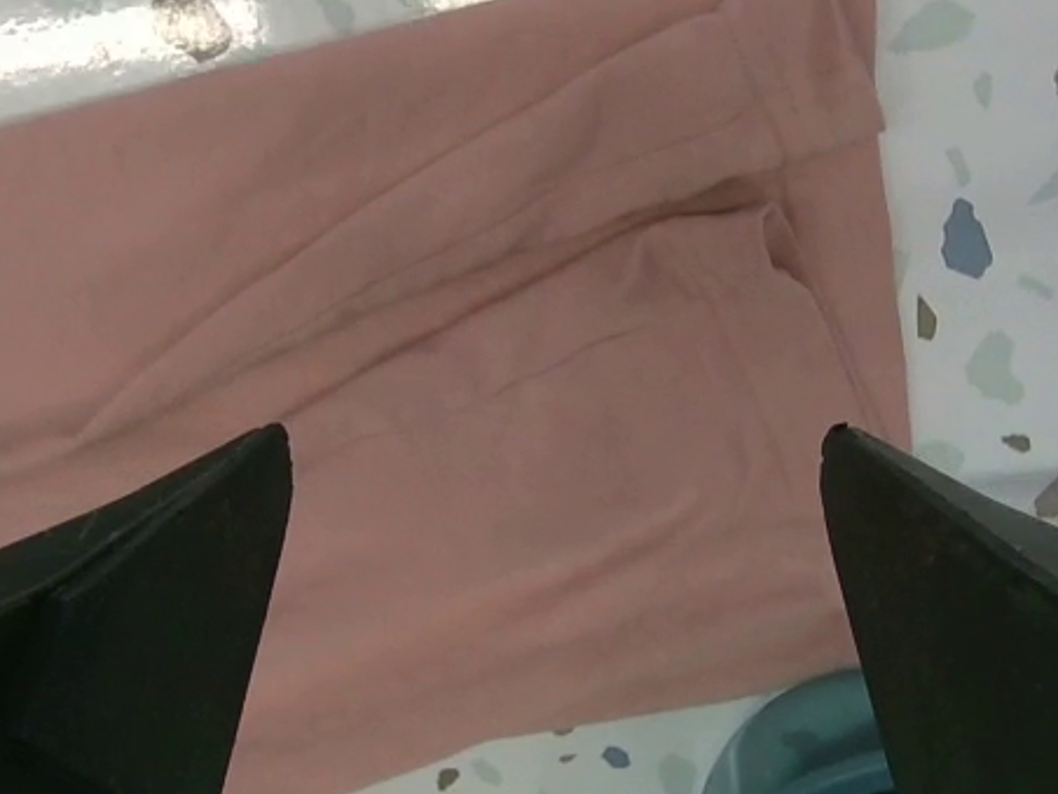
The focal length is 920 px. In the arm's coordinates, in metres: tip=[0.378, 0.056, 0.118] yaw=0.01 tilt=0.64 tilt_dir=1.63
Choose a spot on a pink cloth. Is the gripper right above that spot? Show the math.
Pink cloth: pixel (539, 254)
Where the gripper would land: (573, 314)
Gap right in the image ~ -0.009 m
Gap up in the image ~ 0.016 m
Image right, in the arm's axes = (cos(yaw), sin(yaw)) = (cos(0.01), sin(0.01)) = (1.000, 0.010)
Image up, in the arm's axes = (-sin(yaw), cos(yaw)) = (-0.010, 1.000)
Move = gap right * image right + gap up * image up = -0.009 * (1.000, 0.010) + 0.016 * (-0.010, 1.000) = (-0.009, 0.016) m
Target = tip + move = (0.378, 0.056) + (-0.009, 0.016) = (0.369, 0.072) m
Length of the move = sqrt((-0.009)**2 + 0.016**2) = 0.018 m
Lined up (within 0.02 m)? 0.018 < 0.02, so yes
